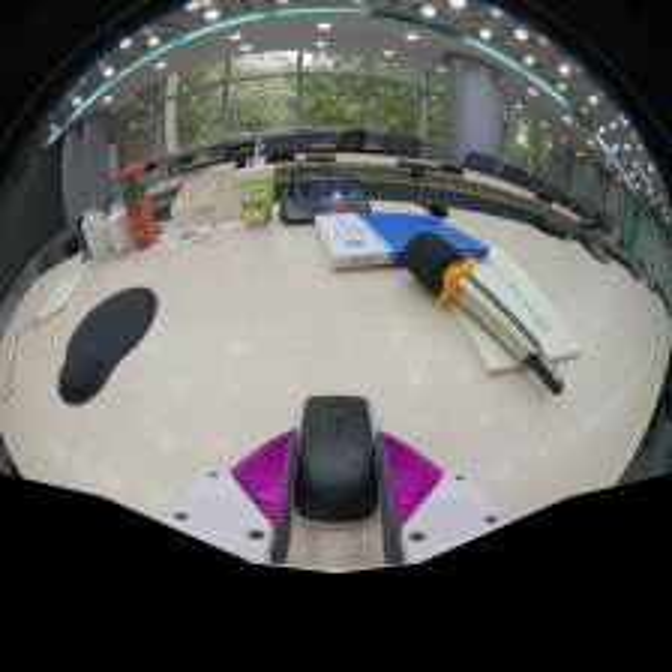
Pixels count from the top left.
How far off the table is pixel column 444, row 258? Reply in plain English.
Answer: It's 6.4 centimetres up.
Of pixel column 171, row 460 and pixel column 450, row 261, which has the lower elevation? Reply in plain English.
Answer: Pixel column 171, row 460 is lower.
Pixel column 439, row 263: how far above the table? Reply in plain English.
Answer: Its height is 5.8 centimetres.
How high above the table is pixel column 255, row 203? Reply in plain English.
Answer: It's 6.4 centimetres up.
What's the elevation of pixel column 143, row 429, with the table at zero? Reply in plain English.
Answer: It's 0.0 centimetres up.
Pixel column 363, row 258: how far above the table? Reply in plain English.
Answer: Its height is 2.1 centimetres.
